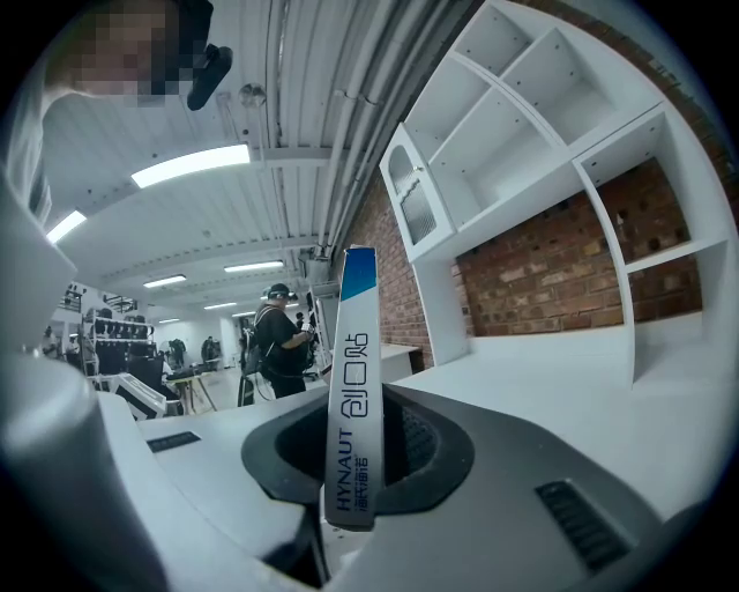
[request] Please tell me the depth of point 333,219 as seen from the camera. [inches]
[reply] 91 inches.
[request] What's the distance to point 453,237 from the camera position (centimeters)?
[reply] Somewhere near 58 centimeters.
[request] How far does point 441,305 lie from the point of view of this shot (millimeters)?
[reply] I'd estimate 815 millimeters.
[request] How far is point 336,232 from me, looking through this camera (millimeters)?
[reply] Maybe 2656 millimeters.
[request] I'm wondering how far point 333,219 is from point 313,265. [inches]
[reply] roughly 71 inches
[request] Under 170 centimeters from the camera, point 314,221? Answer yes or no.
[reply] no
